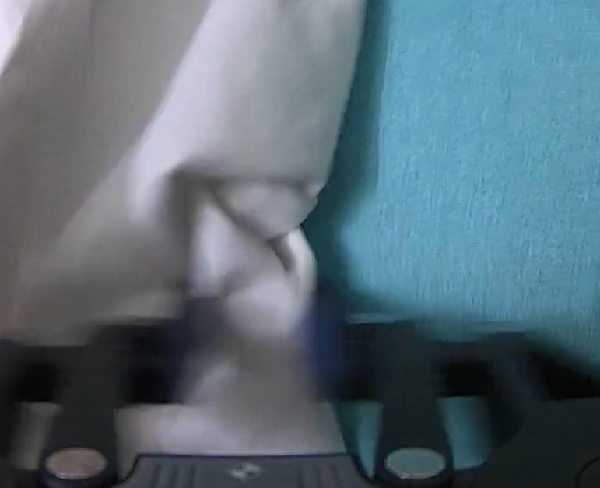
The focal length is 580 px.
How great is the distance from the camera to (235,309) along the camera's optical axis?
0.149 meters

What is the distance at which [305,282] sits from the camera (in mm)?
152

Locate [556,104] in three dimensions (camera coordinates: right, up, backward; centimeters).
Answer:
(7.6, 3.8, -15.4)

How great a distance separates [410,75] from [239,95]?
0.056m

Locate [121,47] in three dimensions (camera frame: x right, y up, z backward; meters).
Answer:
(-0.057, 0.062, -0.171)

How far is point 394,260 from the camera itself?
0.170 meters

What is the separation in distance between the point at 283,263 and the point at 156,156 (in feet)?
0.147

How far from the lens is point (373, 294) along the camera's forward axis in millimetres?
172

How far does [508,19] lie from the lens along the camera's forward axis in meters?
0.161

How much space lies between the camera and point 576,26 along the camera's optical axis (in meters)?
0.153

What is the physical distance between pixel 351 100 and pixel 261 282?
6.9 cm

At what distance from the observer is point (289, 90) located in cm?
15.9

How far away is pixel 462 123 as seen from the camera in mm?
165

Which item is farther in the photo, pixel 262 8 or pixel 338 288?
pixel 338 288

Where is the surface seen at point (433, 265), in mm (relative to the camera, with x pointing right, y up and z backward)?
(39, -7, -165)

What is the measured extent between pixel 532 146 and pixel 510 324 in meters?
0.051

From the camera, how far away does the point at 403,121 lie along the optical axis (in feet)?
0.566

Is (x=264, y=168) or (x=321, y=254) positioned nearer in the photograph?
(x=264, y=168)

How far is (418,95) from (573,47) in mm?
51

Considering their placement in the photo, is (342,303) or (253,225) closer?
(253,225)

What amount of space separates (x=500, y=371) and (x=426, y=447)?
2.4 centimetres
